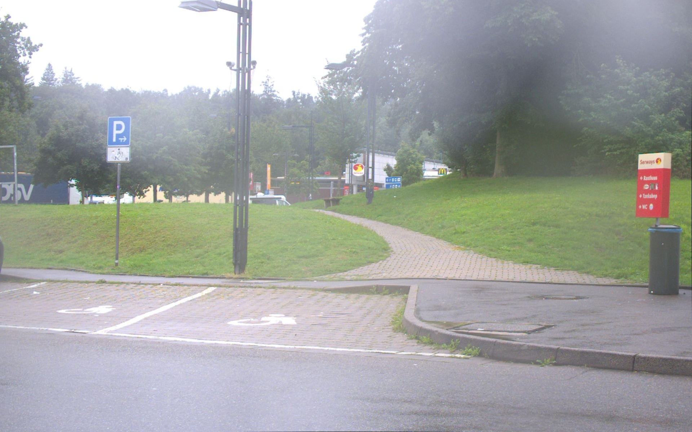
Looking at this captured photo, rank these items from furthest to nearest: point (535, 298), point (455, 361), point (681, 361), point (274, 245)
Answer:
1. point (274, 245)
2. point (535, 298)
3. point (455, 361)
4. point (681, 361)

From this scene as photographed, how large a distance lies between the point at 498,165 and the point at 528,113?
537 centimetres

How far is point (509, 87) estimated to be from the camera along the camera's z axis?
4644 cm

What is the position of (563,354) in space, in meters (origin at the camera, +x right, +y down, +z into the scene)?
(1.99, 1.29, 11.20)

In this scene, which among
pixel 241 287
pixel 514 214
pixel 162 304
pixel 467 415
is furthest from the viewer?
pixel 514 214

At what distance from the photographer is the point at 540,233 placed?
2801 centimetres

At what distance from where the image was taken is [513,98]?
46.0m

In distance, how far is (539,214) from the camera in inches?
1197

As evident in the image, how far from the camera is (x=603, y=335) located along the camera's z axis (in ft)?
41.9

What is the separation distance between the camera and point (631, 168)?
136 feet

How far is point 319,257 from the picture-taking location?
81.7 ft

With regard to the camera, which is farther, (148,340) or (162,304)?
(162,304)

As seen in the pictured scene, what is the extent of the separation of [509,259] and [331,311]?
8.06m

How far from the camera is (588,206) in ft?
102

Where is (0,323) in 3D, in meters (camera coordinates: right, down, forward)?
(-4.44, 1.44, 15.95)

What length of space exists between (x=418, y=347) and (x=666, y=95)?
29.6 meters

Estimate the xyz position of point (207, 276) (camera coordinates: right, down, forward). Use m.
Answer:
(-2.58, 1.21, 23.31)

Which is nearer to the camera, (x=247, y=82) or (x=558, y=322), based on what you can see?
(x=558, y=322)

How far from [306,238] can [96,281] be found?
17.9ft

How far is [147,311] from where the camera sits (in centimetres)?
1741

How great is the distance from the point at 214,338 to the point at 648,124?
28314 mm

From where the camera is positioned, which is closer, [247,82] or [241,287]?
[241,287]

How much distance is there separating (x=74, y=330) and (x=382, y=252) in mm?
10962
